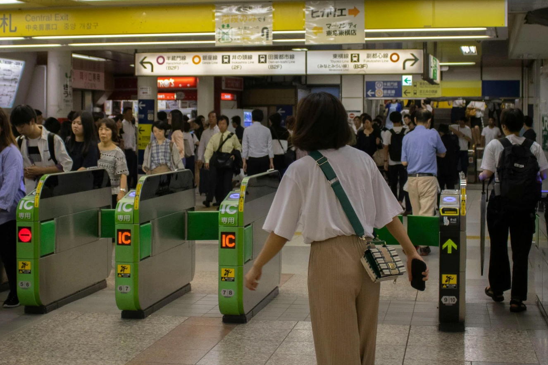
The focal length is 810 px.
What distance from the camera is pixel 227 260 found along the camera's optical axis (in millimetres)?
6285

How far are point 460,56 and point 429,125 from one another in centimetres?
1222

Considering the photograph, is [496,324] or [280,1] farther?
[280,1]

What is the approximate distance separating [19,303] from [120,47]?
8904mm

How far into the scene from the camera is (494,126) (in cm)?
2016

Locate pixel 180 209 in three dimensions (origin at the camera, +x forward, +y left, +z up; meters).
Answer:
(7.32, 0.84, -0.24)

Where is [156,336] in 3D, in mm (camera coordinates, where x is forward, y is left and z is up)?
(5903, 850, -1111)

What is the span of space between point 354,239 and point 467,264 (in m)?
5.94

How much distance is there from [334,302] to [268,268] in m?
3.81

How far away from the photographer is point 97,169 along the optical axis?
7.39 metres

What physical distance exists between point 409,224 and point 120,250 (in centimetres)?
226

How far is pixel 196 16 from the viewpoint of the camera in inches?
423

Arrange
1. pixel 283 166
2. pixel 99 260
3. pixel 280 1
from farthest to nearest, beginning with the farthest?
1. pixel 283 166
2. pixel 280 1
3. pixel 99 260

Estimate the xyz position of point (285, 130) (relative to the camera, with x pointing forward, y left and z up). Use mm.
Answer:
(14185, -194, 912)

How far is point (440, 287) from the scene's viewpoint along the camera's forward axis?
611 cm

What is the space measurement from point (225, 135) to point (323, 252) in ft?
31.6

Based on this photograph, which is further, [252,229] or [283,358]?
[252,229]

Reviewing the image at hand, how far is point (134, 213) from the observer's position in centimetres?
629

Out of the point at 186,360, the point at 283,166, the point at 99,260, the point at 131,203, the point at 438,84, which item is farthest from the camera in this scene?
the point at 438,84

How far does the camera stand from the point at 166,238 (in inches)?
275

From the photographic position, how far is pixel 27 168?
7.27 m

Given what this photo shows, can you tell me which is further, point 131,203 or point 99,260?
point 99,260

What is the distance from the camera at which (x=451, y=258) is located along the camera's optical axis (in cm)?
604
